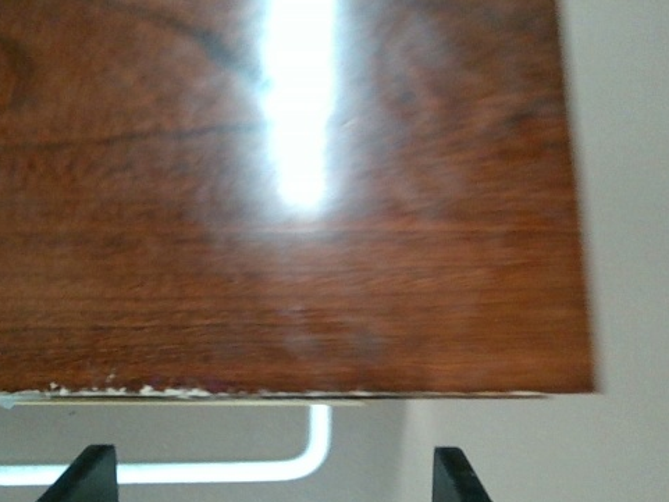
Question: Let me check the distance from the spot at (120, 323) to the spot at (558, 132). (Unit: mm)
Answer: 176 mm

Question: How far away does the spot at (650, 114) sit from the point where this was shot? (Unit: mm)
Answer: 504 mm

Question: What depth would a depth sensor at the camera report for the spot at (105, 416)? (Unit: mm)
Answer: 350 mm

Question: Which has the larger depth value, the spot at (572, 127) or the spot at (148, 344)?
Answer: The spot at (572, 127)

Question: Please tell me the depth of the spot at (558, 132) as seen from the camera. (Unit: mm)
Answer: 215 mm

